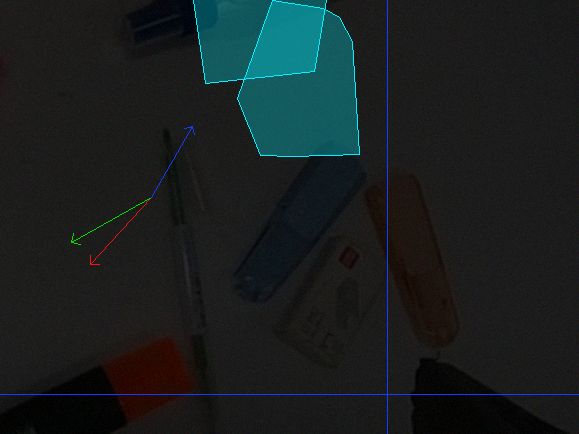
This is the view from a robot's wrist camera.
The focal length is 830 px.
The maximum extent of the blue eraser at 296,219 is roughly 8.6 cm.
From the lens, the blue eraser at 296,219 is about 37.2 cm away.
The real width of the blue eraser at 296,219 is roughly 2.4 cm.
